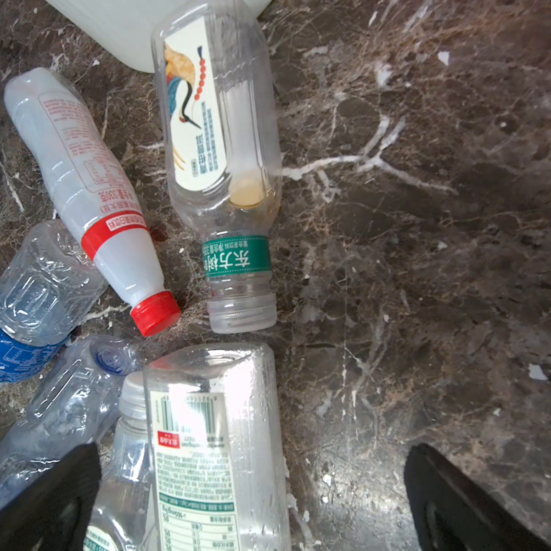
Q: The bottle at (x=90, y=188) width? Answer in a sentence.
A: From the image, the width of the bottle at (x=90, y=188) is estimated at 52 millimeters.
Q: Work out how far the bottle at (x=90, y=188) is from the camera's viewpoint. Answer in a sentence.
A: Measured from the camera, the bottle at (x=90, y=188) is 208 millimeters away.
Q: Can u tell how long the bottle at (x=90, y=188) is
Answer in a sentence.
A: The maximum extent of the bottle at (x=90, y=188) is roughly 205 millimeters.
